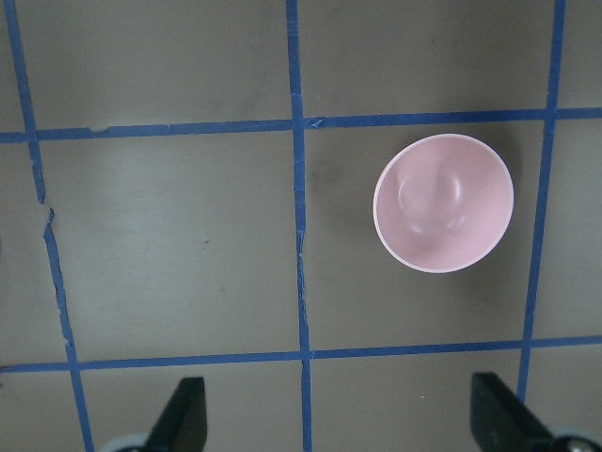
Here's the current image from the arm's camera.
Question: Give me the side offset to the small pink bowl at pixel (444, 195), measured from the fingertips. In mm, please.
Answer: 121 mm to the right

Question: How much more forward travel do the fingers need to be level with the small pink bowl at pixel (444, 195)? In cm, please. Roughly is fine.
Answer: 27 cm

